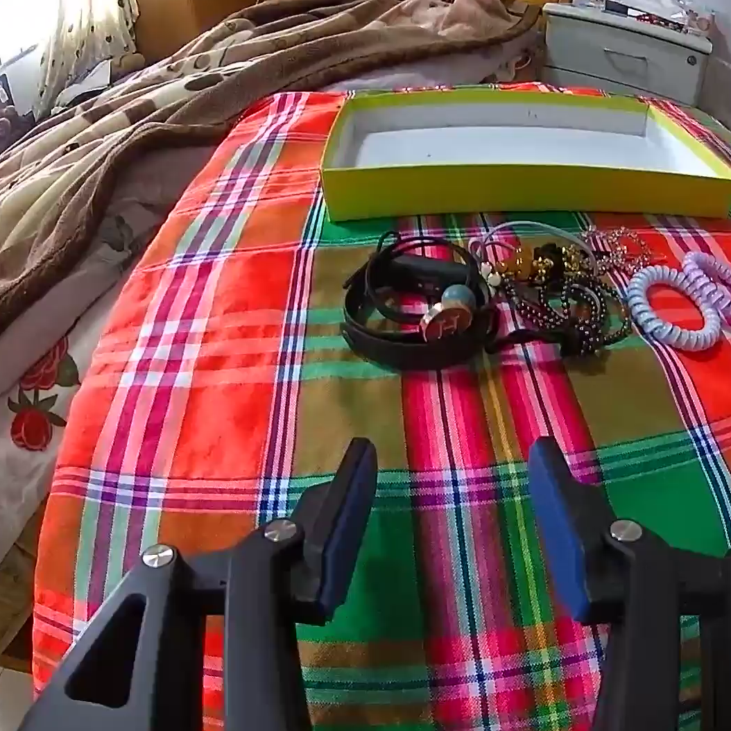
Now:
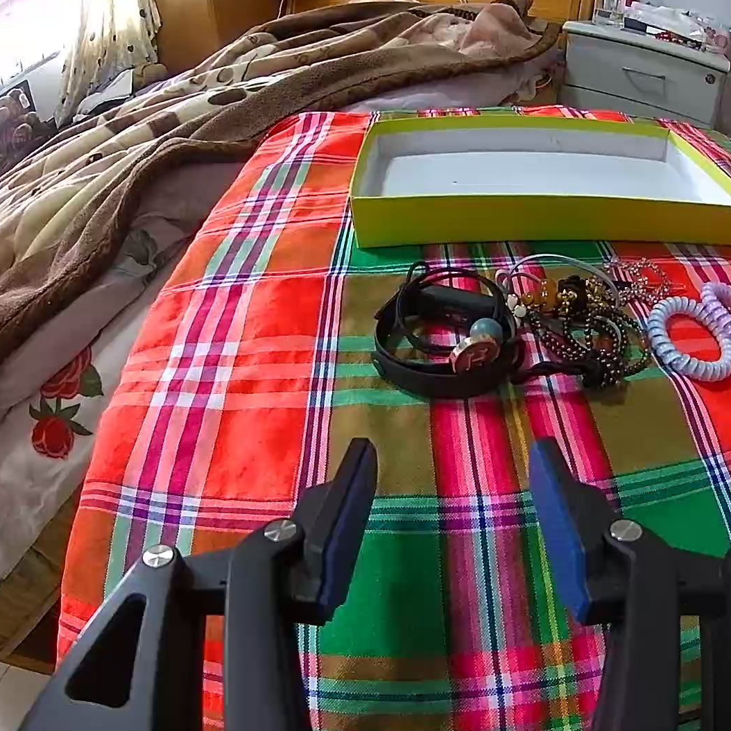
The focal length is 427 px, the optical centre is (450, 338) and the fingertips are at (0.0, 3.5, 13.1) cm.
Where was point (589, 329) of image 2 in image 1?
[567, 297]
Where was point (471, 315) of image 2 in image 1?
[443, 284]
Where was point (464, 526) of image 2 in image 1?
[438, 501]
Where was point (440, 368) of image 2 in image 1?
[411, 337]
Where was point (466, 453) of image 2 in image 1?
[439, 425]
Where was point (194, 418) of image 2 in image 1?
[162, 397]
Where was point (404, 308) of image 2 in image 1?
[374, 278]
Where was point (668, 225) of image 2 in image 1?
[648, 195]
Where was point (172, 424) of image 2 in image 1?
[140, 403]
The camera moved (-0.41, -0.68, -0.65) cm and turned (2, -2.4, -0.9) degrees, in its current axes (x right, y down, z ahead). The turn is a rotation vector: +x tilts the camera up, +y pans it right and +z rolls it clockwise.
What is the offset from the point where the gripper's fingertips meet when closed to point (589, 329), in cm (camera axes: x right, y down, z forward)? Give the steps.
In image 1: (567, 297)
Lens distortion: too large to triangulate
Estimated depth ≈ 18.5 cm
Right of the camera ≈ 6.2 cm
Down from the camera ≈ -0.4 cm
Offset = (right, down, depth) - fingertips = (6.2, -0.4, 18.5) - (0.0, 3.5, 13.1) = (6.2, -3.9, 5.4) cm
Is that point where the fingertips would close? no
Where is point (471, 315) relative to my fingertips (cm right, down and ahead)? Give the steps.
In image 1: (443, 284)
Lens distortion: small
With the camera's turn undone = (443, 284) rotated by (-2, 2.4, 0.9) degrees = (462, 299)
Disparity in y = 299 - 315 = -16 px
Pixels from centre = 299 - 338 = -39 px
Depth = (focal length * move down - pixels from centre * move ahead) / disparity = (427 * (-0.68) - (-39) * (-0.65)) / (-16) = (-290.36 - 25.35) / (-16) = -315.71 / (-16) = 19.7 cm
Right of the camera = (x - centre x) * depth / focal length = (471 - 450) * 19.7 / 427 = 1.0 cm
Down from the camera = (y - centre y) * depth / focal length = (315 - 338) * 19.7 / 427 = -1.1 cm
Offset = (right, down, depth) - fingertips = (1.0, -1.1, 19.7) - (0.0, 3.5, 13.1) = (1.0, -4.6, 6.6) cm
Is that point where the fingertips would close? no
